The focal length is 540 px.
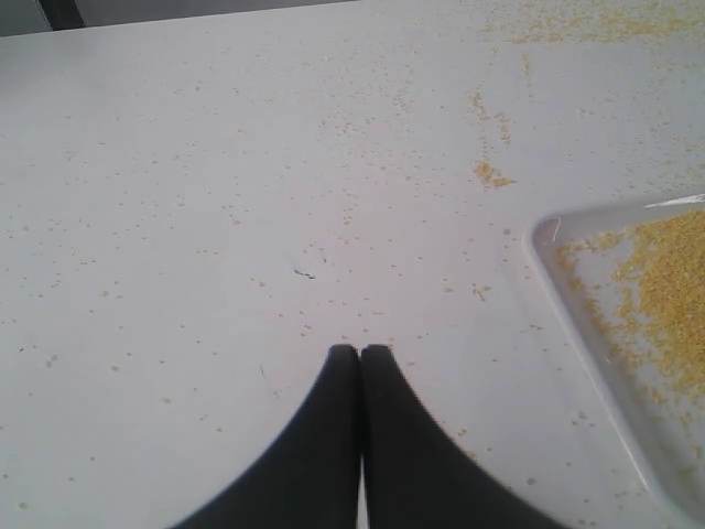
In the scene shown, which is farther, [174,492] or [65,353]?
[65,353]

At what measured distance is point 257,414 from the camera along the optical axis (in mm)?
269

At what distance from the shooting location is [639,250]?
31.9 cm

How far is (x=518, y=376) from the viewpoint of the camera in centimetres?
27.1

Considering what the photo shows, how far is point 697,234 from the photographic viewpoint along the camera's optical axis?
1.055 feet

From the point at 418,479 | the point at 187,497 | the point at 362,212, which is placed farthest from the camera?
the point at 362,212

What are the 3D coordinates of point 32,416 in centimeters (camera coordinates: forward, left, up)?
(28.2, 16.4, -9.0)

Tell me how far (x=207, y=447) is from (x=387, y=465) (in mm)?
212

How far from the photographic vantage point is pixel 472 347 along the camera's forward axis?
285mm

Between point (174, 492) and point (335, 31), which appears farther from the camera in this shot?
point (335, 31)

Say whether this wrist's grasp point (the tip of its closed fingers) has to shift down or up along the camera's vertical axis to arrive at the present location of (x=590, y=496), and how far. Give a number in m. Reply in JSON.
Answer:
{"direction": "down", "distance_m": 0.074}

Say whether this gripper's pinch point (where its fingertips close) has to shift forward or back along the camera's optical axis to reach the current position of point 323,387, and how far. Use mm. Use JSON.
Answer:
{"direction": "back", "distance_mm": 24}

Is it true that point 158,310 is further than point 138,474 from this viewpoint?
Yes

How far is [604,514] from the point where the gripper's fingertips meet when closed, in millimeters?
164

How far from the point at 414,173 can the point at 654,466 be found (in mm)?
239

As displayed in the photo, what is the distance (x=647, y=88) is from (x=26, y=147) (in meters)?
0.54

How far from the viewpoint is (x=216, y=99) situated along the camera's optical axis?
51.8 centimetres

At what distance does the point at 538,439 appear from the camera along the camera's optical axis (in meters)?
0.25

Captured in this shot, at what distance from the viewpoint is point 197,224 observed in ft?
1.25

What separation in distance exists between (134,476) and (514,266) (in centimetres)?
23.0

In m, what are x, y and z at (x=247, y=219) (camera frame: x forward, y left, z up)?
(0.381, 0.073, 0.014)

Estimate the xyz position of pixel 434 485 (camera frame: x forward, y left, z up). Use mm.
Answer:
(67, -10, -30)

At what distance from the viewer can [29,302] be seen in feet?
1.12

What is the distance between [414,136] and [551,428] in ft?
0.84

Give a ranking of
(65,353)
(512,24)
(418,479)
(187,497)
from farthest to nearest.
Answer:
1. (512,24)
2. (65,353)
3. (187,497)
4. (418,479)

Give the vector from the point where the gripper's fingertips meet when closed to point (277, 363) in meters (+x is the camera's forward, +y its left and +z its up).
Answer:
(0.171, 0.041, -0.034)

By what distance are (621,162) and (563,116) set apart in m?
0.07
